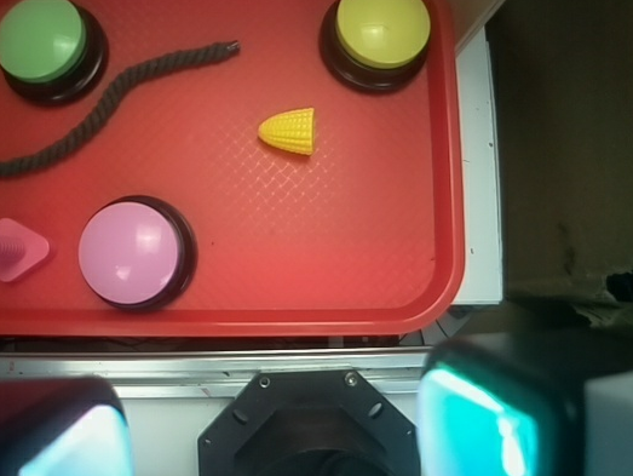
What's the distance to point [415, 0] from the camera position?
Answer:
~30.4 centimetres
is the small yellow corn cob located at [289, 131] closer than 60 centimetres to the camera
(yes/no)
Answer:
Yes
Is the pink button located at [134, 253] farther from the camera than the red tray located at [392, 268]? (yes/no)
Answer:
No
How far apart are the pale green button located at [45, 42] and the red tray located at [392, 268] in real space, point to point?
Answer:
~30.7 centimetres
